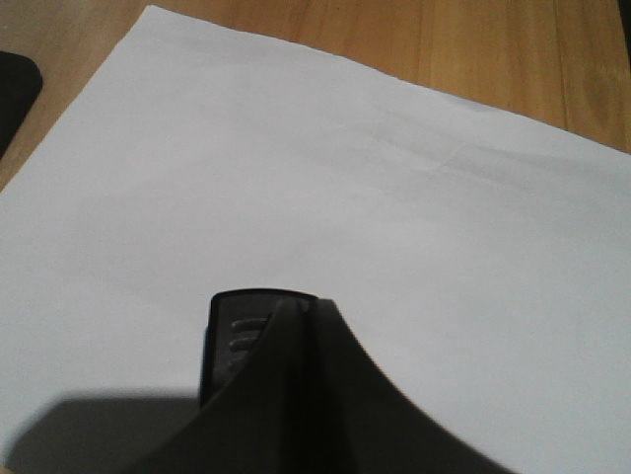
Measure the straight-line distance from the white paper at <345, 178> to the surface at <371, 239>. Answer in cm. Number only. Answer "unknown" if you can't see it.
3.3
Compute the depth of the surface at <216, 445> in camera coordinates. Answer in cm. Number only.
6.4
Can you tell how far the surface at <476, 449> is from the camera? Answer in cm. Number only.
17.6
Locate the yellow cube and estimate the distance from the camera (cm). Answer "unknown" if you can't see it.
unknown
